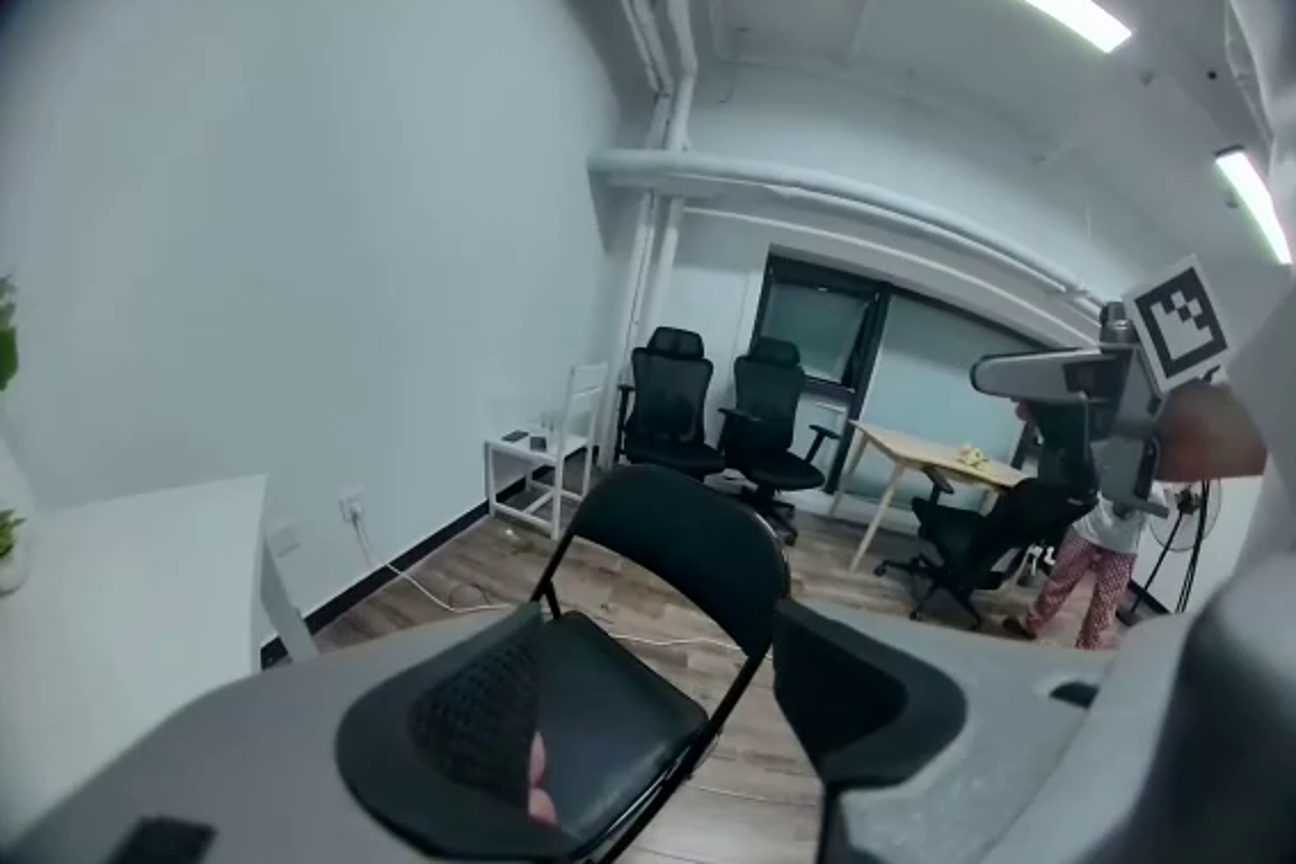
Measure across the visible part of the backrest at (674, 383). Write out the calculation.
Actual size ≈ 46.4 cm
Endpoints: (634, 380), (706, 387)
Apparent size = √((706 − 634)² + (387 − 380)²) = 72 px
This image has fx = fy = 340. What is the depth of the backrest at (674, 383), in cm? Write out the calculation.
Depth = focal length × actual size / apparent size = 340 × 46.4 / 72 = 219.1 cm
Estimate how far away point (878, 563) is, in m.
1.90
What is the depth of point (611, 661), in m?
0.64
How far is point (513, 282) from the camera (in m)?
1.46
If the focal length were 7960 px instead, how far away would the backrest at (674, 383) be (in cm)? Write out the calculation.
Depth = focal length × actual size / apparent size = 7960 × 46.4 / 72 = 5129.8 cm
